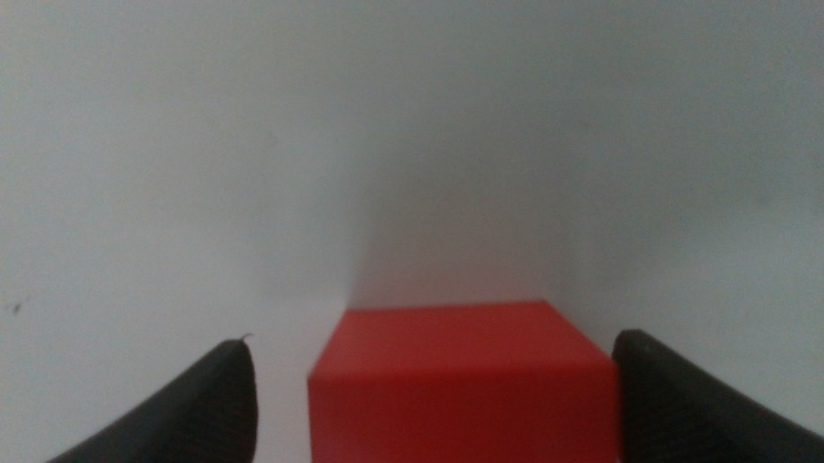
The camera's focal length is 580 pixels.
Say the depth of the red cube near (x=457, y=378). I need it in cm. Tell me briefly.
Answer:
The depth is 10.5 cm.
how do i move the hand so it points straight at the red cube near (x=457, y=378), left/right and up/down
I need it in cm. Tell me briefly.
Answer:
That's 0.4 cm to the right and 0.9 cm up.
